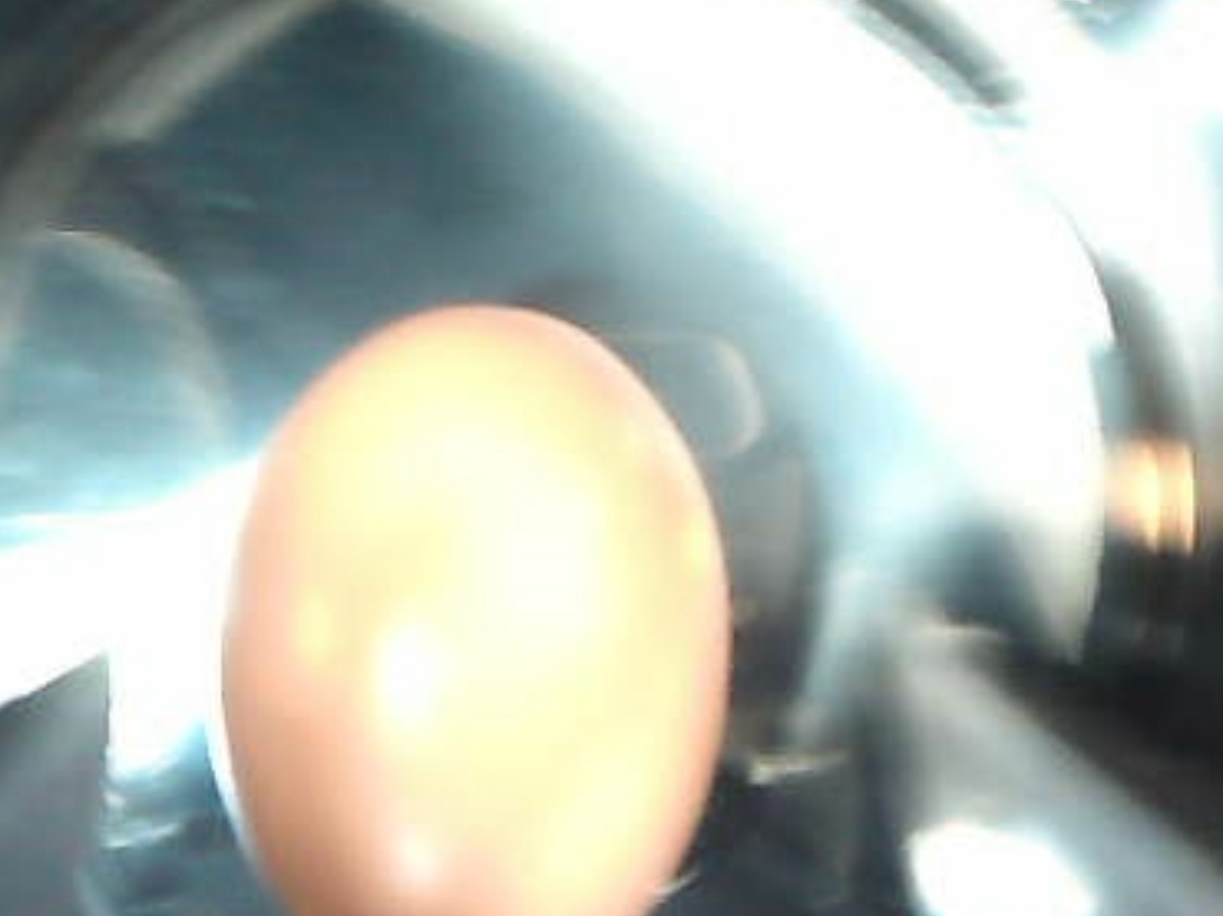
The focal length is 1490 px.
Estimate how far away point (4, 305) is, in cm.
17.0
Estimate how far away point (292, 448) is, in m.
0.132
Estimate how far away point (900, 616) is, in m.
0.165
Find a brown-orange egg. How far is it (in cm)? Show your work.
Position in the image: (474, 653)
Opposite edges: (230, 625), (724, 701)
Size in the image = √((724 - 230)² + (701 - 625)²) = 500 px
Actual size ≈ 4.3 cm
Distance = focal length · actual size / size in the image = 1490 · 4.3 / 500 = 12.8 cm
